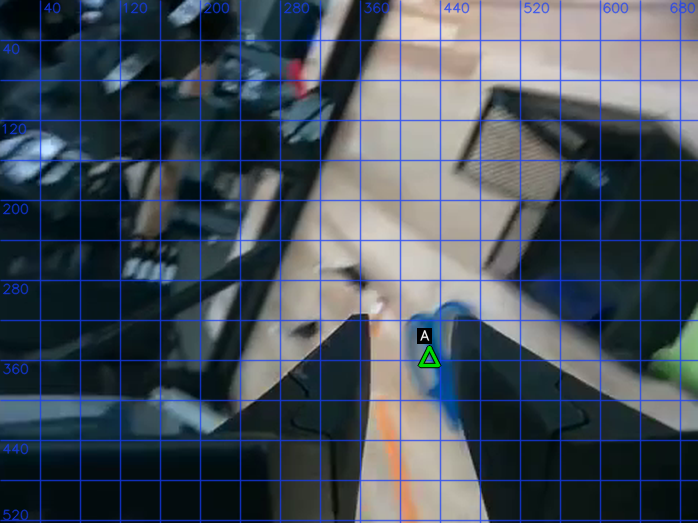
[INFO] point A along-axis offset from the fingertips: 24 cm.
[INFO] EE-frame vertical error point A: 16 cm down.
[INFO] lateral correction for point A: 3 cm right.
